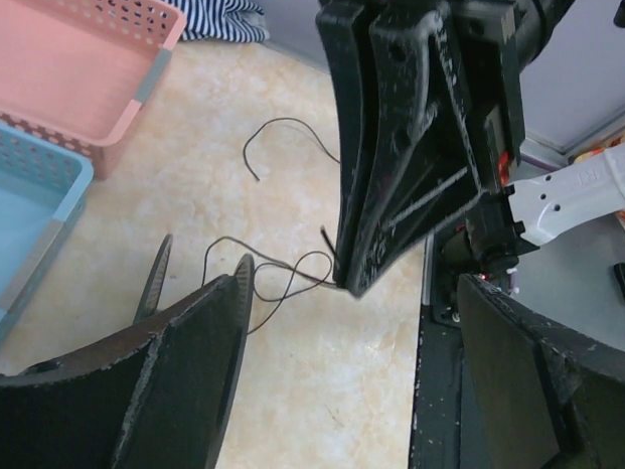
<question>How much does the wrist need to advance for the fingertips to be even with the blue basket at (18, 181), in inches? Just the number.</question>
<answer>9.2</answer>
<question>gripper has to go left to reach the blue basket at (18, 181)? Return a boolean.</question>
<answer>True</answer>
